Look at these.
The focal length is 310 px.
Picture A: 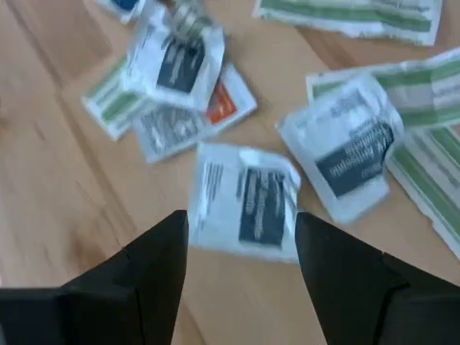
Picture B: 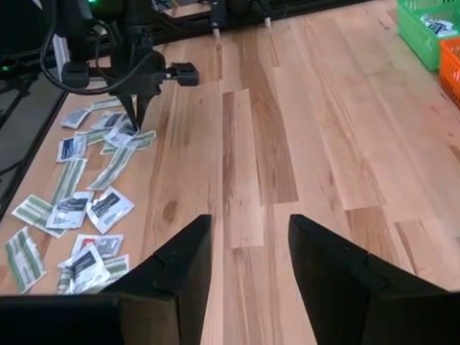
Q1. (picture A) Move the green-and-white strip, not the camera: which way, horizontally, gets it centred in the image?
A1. Left

